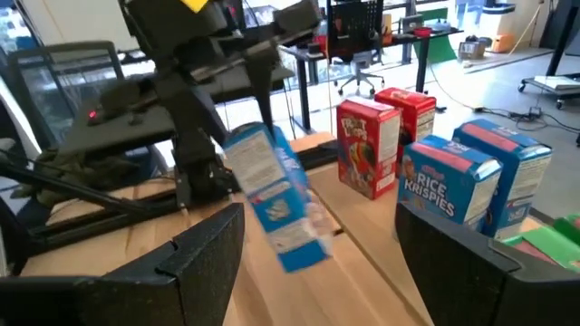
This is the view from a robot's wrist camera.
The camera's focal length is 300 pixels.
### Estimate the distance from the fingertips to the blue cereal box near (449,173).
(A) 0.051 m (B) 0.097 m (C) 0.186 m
(C) 0.186 m

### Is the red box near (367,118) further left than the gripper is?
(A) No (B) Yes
(A) No

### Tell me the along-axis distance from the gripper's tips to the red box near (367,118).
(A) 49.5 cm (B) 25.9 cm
(B) 25.9 cm

